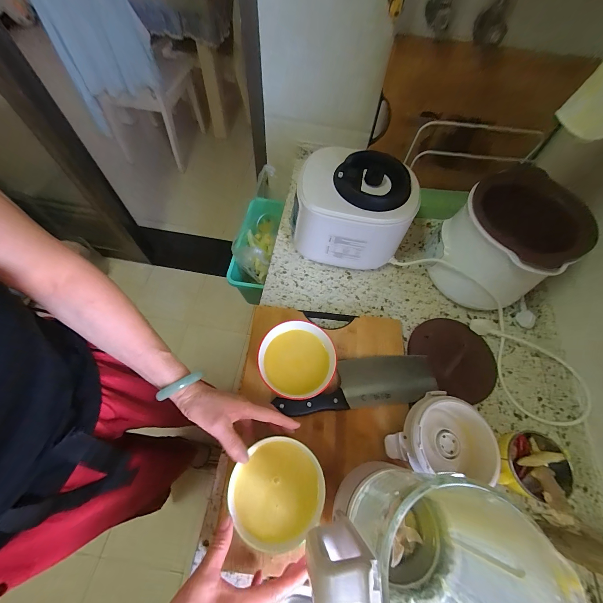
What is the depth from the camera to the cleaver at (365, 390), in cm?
48.0
